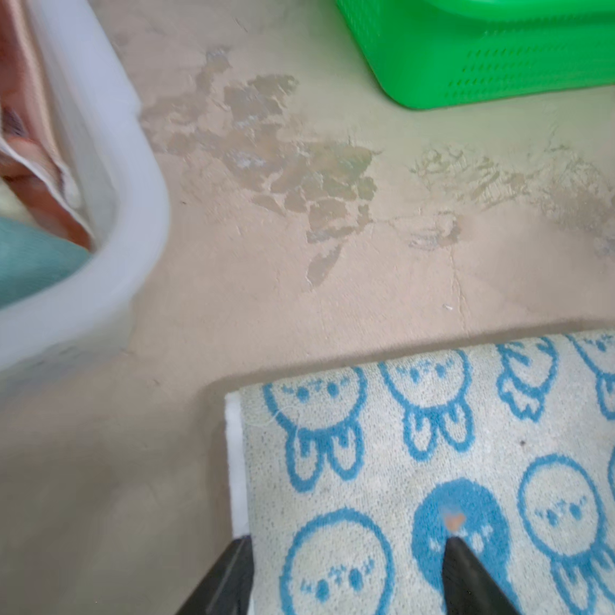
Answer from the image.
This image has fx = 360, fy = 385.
Question: Is it false that the blue bunny towel @ (x=529, y=446) sits left of the photo's centre?
Answer: yes

Question: Which vertical edge of the frame is the closest one to the white basket @ (x=69, y=326), left or right?
Answer: left

